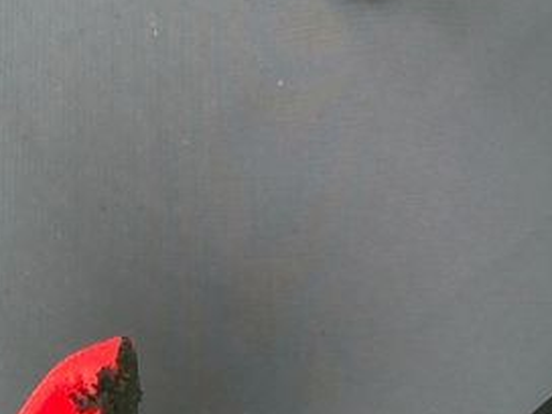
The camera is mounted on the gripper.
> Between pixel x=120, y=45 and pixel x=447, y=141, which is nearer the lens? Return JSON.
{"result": "pixel x=120, y=45"}
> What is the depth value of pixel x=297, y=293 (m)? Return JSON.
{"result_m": 0.274}
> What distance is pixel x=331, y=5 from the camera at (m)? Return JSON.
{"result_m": 0.268}
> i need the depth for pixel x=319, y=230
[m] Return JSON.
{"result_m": 0.274}
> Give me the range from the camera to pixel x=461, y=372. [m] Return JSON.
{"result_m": 0.298}
